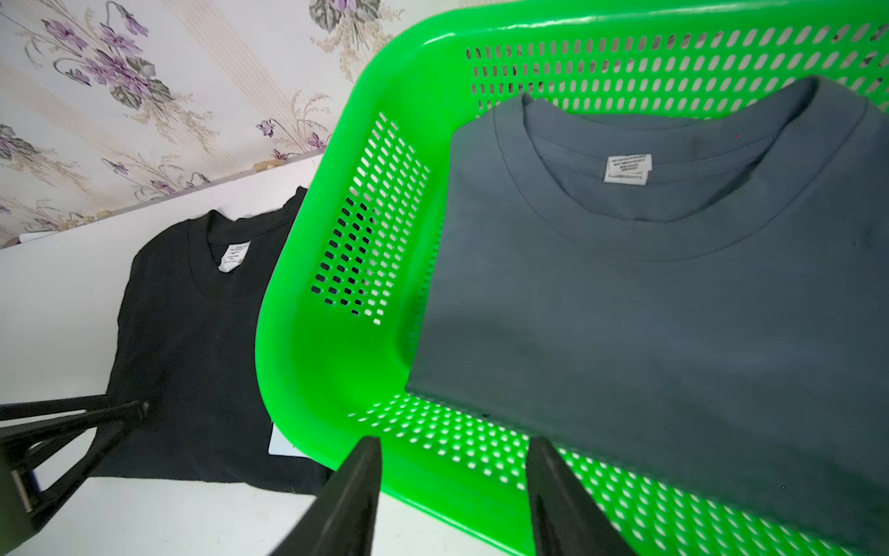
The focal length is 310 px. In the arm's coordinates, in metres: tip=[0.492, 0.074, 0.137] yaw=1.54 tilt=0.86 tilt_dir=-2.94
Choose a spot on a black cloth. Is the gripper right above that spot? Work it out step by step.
Black cloth: at (190, 307)
Going straight down, the gripper lands at: (486, 434)
Gap right in the picture: about -0.296 m
Gap up in the picture: about 0.094 m
Picture right, in the arm's axes = (cos(yaw), sin(yaw)) = (cos(1.54), sin(1.54)) = (0.031, 1.000)
Picture up, in the arm's axes = (-sin(yaw), cos(yaw)) = (-1.000, 0.031)
Move = gap right * picture right + gap up * picture up = -0.296 * (0.031, 1.000) + 0.094 * (-1.000, 0.031) = (-0.103, -0.293) m
New position = tip + move = (0.492, 0.074) + (-0.103, -0.293) = (0.389, -0.219) m
Distance to move = sqrt((-0.103)^2 + (-0.293)^2) = 0.311 m
Lined up (within 0.02 m)? 0.311 >= 0.02, so no
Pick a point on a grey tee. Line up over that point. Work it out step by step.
Grey tee: at (662, 321)
Going straight down, the gripper lands at: (486, 434)
Gap right in the picture: about 0.102 m
Gap up in the picture: about 0.057 m
Picture right, in the arm's axes = (cos(yaw), sin(yaw)) = (cos(1.54), sin(1.54)) = (0.031, 1.000)
Picture up, in the arm's axes = (-sin(yaw), cos(yaw)) = (-1.000, 0.031)
Move = gap right * picture right + gap up * picture up = 0.102 * (0.031, 1.000) + 0.057 * (-1.000, 0.031) = (-0.054, 0.104) m
New position = tip + move = (0.492, 0.074) + (-0.054, 0.104) = (0.438, 0.178) m
Distance to move = sqrt((-0.054)^2 + 0.104^2) = 0.117 m
Lined up before the move (within 0.02 m)? 0.117 >= 0.02, so no
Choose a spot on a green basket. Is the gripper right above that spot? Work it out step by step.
Green basket: at (692, 59)
Going straight down, the gripper lands at: (486, 434)
Gap right in the picture: about 0.134 m
Gap up in the picture: about 0.194 m
Picture right, in the arm's axes = (cos(yaw), sin(yaw)) = (cos(1.54), sin(1.54)) = (0.031, 1.000)
Picture up, in the arm's axes = (-sin(yaw), cos(yaw)) = (-1.000, 0.031)
Move = gap right * picture right + gap up * picture up = 0.134 * (0.031, 1.000) + 0.194 * (-1.000, 0.031) = (-0.190, 0.140) m
New position = tip + move = (0.492, 0.074) + (-0.190, 0.140) = (0.302, 0.214) m
Distance to move = sqrt((-0.190)^2 + 0.140^2) = 0.236 m
Lined up (within 0.02 m)? 0.236 >= 0.02, so no
